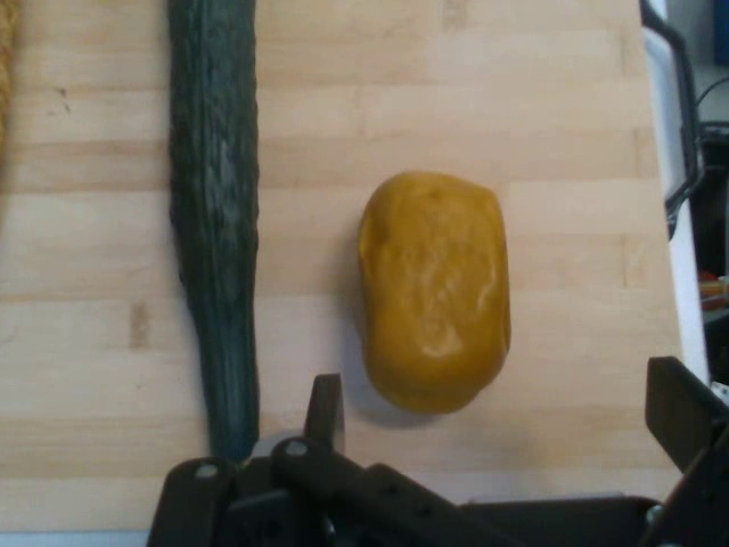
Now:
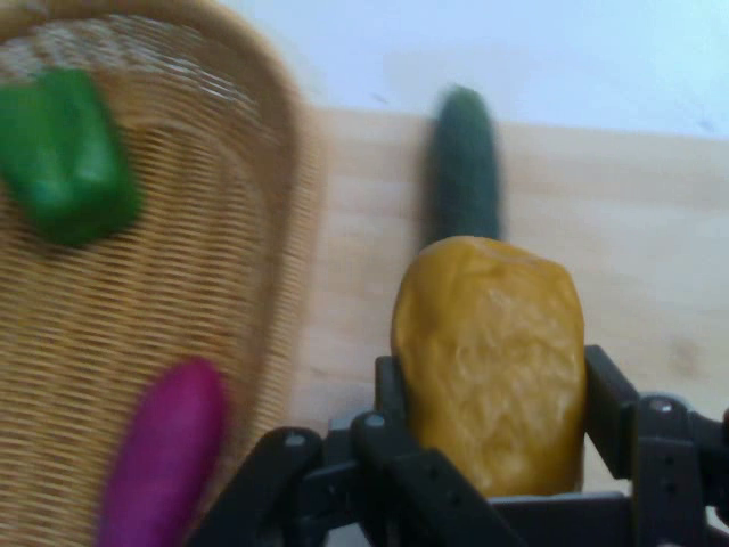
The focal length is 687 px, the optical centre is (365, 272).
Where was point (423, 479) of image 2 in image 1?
on the gripper
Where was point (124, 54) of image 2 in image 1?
out of view
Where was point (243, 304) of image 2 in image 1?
out of view
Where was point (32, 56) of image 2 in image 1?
out of view
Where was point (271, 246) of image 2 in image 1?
out of view
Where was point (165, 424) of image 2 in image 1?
out of view
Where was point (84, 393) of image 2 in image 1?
out of view
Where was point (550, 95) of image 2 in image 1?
out of view
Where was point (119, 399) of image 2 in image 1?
out of view
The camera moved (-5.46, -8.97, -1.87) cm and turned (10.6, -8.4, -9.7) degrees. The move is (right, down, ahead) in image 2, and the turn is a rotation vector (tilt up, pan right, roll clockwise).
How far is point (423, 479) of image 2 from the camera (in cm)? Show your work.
Match in image 1: it moves with the camera, so can't triangulate
Depth by eye ~ 10.9 cm
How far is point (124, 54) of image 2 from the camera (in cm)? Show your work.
Match in image 1: out of view, so can't triangulate
Depth by eye ~ 41.2 cm
